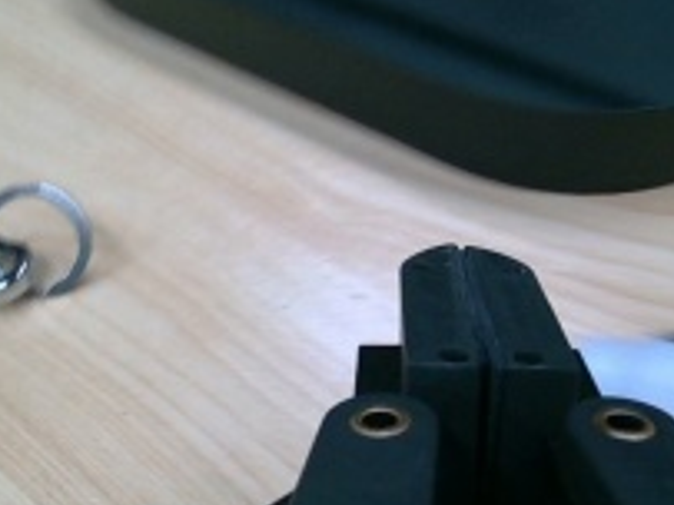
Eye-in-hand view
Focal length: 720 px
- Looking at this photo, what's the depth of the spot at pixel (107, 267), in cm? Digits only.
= 20.5
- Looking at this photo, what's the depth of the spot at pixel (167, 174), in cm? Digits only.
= 22.7
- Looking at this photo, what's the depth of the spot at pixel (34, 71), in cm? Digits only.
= 27.2
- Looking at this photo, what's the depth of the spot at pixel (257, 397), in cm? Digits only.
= 17.2
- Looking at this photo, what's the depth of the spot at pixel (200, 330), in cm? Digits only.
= 18.7
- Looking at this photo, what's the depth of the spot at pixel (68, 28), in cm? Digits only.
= 28.8
